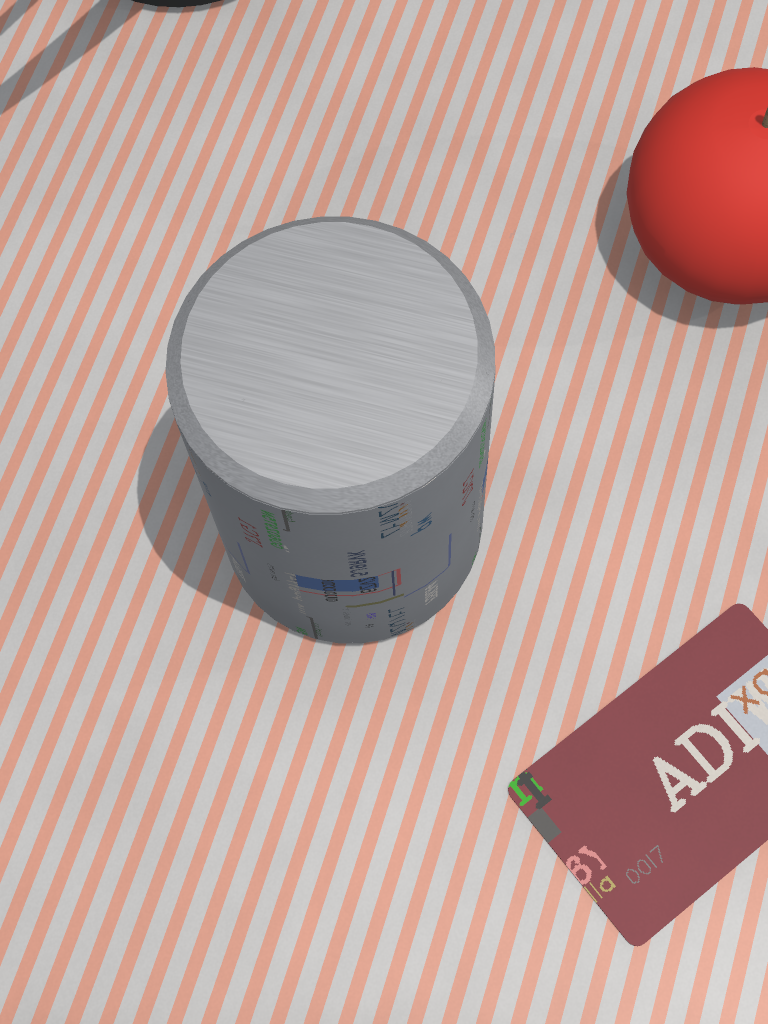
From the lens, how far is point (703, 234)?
0.415m

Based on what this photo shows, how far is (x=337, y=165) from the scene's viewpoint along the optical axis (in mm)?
481

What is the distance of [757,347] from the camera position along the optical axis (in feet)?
1.489

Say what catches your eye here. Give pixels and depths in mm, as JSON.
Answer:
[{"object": "card", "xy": [663, 780], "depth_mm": 408}]

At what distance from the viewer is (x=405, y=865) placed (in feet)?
1.320

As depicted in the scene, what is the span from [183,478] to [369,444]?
0.131 meters

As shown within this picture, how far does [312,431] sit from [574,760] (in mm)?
136

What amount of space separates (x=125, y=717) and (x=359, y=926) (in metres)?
0.086

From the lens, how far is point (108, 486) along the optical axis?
44.4 centimetres

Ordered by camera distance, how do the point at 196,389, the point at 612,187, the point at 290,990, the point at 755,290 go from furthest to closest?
the point at 612,187 > the point at 755,290 > the point at 290,990 > the point at 196,389

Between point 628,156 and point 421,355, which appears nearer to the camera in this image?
point 421,355

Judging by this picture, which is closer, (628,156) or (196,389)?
(196,389)

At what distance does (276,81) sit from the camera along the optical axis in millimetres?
494

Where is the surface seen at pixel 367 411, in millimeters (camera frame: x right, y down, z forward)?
(-4, -22, 329)

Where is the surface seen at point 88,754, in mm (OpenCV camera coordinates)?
(-81, 67, 416)

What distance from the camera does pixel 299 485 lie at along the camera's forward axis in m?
0.324

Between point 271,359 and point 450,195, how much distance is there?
0.534ft

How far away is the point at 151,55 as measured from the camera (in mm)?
499
